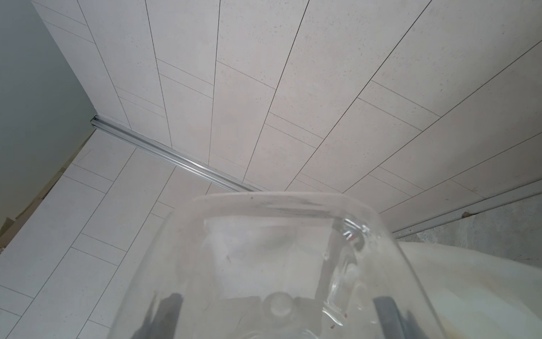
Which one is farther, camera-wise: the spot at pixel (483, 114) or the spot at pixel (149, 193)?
the spot at pixel (149, 193)
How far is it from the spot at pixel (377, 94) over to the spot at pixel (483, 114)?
15.4 cm
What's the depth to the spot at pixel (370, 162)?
50.8 cm
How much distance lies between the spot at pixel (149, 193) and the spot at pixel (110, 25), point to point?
41.6 cm
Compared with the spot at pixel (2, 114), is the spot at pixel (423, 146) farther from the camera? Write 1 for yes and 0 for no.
0
